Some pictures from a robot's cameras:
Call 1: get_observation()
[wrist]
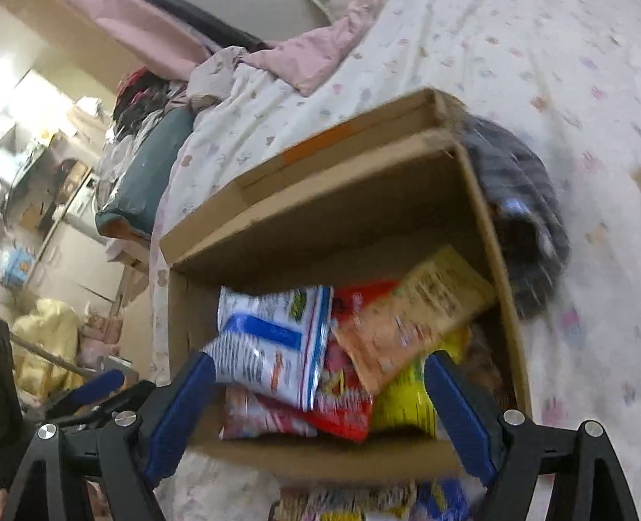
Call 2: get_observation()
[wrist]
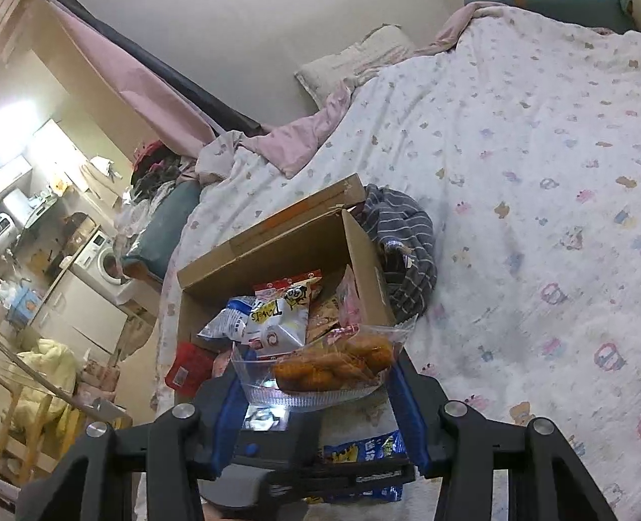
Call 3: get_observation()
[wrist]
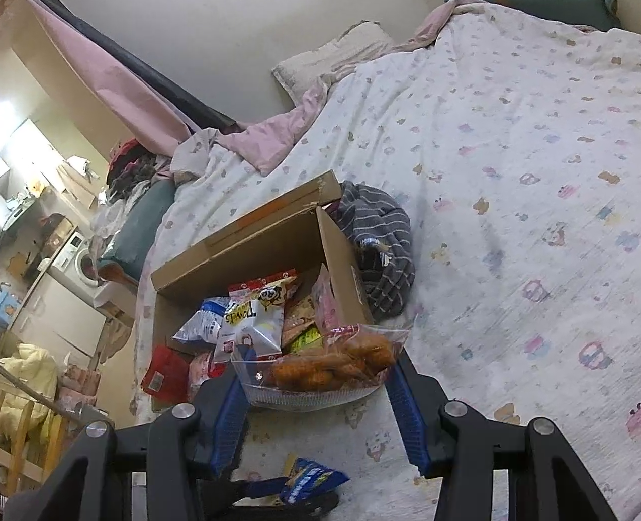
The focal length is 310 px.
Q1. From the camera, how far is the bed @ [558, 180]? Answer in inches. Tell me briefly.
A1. 10.9 inches from the camera.

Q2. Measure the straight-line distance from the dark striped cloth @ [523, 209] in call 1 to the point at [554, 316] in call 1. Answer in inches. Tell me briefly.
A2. roughly 3.5 inches

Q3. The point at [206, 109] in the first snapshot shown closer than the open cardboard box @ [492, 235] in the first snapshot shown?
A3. no

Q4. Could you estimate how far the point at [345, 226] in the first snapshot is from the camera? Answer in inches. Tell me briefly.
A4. Somewhere near 9.7 inches.

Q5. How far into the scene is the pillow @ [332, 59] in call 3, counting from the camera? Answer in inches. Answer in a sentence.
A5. It's roughly 51.2 inches from the lens.

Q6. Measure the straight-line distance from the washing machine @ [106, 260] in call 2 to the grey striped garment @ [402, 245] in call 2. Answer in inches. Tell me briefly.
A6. About 119.7 inches, straight-line.

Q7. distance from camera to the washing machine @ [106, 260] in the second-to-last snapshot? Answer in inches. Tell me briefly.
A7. About 98.0 inches from the camera.

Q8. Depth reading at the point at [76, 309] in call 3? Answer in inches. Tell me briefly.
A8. Somewhere near 83.0 inches.

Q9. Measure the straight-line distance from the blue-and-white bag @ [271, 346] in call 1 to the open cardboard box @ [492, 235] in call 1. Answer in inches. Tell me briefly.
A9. Estimated: 6.4 inches.

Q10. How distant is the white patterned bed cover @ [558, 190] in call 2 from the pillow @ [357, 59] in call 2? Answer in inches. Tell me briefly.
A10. Straight line: 54.4 inches.

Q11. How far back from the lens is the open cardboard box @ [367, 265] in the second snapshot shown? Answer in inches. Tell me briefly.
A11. Maybe 13.0 inches.

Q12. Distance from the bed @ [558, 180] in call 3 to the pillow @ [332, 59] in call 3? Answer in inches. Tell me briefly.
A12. Estimated: 54.2 inches.

